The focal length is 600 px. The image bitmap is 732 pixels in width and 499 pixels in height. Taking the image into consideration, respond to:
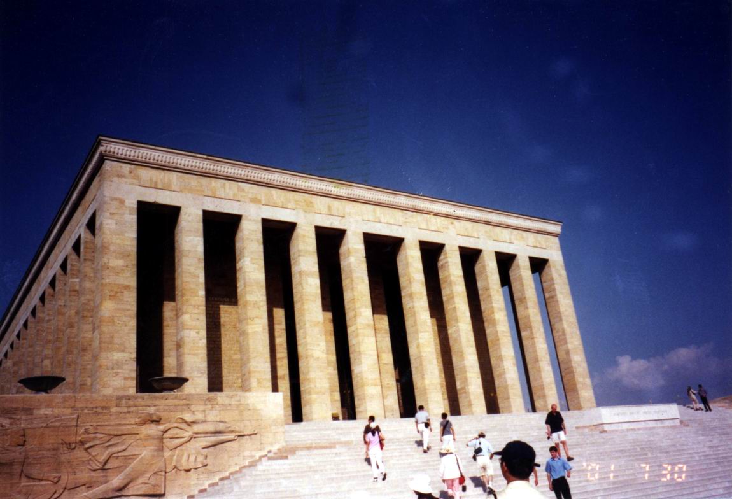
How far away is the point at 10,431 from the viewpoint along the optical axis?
11.0m

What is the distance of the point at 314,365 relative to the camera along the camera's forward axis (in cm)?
1955

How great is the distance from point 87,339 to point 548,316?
1957 centimetres

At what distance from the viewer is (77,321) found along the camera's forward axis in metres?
18.9

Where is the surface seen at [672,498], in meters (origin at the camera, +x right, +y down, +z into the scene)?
(5.94, 4.82, 11.55)

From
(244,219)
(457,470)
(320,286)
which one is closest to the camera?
(457,470)

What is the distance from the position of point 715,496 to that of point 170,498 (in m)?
10.7

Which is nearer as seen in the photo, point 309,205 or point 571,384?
point 309,205

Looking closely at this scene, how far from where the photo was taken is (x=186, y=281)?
1816cm

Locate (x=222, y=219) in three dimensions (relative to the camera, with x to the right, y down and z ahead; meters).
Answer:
(-4.89, -1.03, 20.30)

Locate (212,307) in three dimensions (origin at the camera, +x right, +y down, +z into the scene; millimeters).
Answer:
(-5619, 2138, 21875)

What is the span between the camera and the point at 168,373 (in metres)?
19.7

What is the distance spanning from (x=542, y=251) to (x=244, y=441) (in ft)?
61.1

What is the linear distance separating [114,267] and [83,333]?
256 cm

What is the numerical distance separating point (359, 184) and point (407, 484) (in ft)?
43.4

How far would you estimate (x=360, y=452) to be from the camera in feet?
45.9

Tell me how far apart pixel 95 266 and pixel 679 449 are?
1745 cm

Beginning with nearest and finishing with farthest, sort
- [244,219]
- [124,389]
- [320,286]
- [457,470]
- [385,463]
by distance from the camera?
[457,470] < [385,463] < [124,389] < [244,219] < [320,286]

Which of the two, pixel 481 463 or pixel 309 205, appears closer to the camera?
pixel 481 463

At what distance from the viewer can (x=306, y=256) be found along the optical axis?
68.7 ft

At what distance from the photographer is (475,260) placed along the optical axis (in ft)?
86.4

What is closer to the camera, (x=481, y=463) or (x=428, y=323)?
(x=481, y=463)

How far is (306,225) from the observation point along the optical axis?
2133cm
